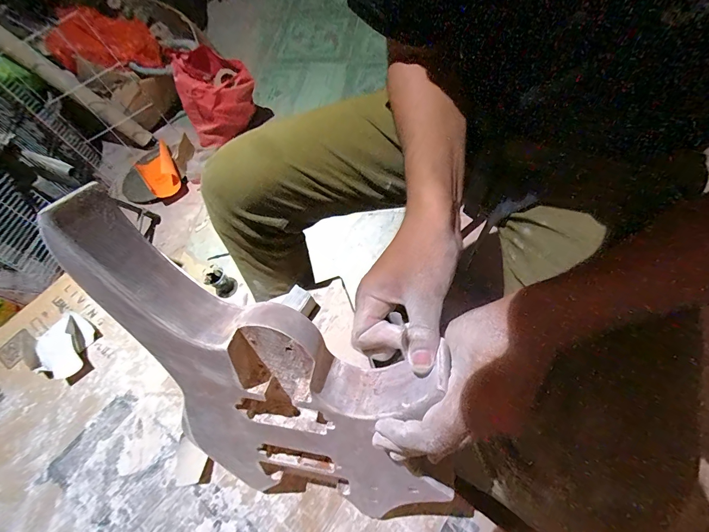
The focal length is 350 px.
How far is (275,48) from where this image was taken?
1590 mm

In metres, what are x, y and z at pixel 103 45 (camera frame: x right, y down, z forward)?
(-0.833, -0.729, 1.148)

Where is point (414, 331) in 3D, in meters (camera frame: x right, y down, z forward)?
(0.043, 0.046, 0.246)

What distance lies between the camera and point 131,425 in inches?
19.66

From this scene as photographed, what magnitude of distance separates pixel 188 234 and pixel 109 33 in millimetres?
768

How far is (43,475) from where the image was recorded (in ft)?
1.561

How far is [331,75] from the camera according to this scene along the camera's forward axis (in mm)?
1478

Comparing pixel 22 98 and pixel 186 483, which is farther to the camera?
pixel 22 98

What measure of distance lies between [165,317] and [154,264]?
0.129 feet

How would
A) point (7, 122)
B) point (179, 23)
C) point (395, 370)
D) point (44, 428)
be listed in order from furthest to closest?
1. point (179, 23)
2. point (7, 122)
3. point (44, 428)
4. point (395, 370)

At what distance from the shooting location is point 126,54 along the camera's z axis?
4.241 ft

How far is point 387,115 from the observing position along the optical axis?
17.98 inches

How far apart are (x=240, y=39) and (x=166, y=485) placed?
1.845m

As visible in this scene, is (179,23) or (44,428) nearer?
(44,428)

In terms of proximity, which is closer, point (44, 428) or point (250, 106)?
point (44, 428)

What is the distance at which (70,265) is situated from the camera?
0.211 metres

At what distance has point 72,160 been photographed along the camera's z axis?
3.792 ft

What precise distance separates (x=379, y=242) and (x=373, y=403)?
0.837m

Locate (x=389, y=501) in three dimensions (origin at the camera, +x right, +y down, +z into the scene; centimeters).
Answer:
(3.6, 24.7, 36.3)

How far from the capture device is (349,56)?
149.5 centimetres

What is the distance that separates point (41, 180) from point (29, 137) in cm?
38.2

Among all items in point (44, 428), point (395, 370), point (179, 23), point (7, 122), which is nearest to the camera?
point (395, 370)

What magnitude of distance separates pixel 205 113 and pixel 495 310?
1.324 meters
